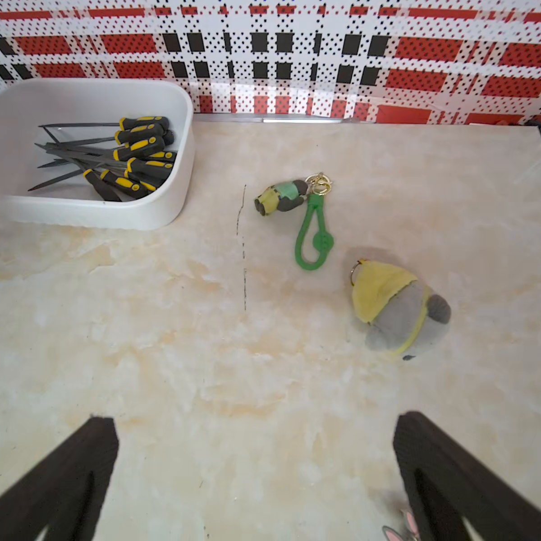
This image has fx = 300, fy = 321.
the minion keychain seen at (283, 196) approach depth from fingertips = 265 mm.
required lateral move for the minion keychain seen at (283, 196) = Right.
